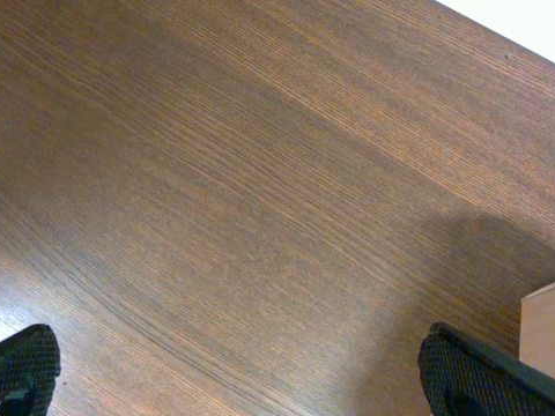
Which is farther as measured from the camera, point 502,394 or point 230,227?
point 230,227

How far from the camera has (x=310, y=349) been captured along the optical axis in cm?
35.4

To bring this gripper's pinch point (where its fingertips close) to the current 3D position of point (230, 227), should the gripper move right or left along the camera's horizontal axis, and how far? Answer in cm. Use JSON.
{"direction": "left", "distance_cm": 3.6}

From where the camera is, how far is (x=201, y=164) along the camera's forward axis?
359 millimetres

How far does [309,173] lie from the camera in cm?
36.0

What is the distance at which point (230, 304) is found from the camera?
0.354m

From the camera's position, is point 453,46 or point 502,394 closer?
point 502,394

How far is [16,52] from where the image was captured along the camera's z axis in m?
0.361

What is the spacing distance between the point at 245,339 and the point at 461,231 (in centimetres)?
22.5

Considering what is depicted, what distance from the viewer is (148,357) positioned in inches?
13.82

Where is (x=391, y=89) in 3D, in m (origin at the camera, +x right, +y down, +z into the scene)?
(0.107, -0.112, 0.364)

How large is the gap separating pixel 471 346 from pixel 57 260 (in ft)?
1.235

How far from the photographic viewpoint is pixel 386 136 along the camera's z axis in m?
0.363

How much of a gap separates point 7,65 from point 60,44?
0.197ft

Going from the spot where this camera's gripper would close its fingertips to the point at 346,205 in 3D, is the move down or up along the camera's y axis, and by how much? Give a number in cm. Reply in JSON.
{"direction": "up", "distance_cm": 3.7}

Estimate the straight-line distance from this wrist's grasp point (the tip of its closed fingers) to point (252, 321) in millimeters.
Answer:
270

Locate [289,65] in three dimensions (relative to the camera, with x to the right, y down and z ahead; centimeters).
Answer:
(1.1, -13.8, 36.4)

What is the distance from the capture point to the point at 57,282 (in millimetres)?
353

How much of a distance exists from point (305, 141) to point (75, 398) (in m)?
0.335

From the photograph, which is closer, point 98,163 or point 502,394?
point 502,394

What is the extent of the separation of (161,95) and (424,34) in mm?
259

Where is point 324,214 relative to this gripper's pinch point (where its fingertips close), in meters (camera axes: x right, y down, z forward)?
(0.052, -0.028, 0.264)

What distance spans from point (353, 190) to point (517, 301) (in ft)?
0.589

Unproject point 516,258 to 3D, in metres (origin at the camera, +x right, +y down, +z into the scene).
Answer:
(0.218, 0.046, 0.360)

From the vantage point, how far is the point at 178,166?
35.9 centimetres
